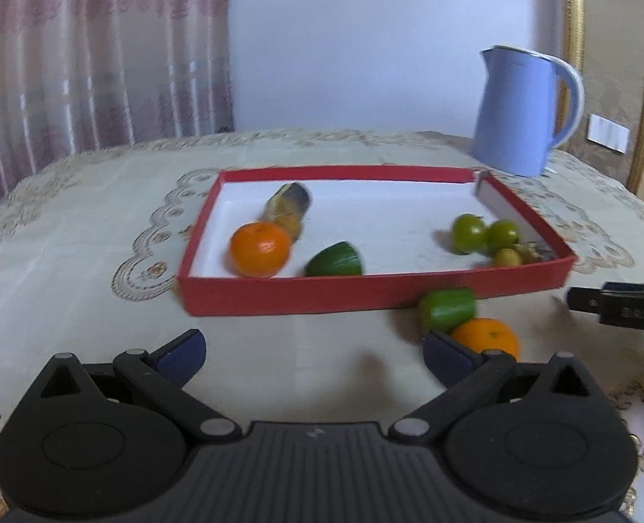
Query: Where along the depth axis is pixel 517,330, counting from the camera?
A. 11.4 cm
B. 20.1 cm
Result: B
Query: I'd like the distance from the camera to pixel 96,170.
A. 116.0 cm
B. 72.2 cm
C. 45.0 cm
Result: C
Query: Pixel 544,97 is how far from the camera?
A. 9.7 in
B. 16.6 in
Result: B
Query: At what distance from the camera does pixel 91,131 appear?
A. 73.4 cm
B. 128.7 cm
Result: A
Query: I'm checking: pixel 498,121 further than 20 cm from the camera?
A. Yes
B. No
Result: A
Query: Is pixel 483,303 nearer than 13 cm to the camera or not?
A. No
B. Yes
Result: A
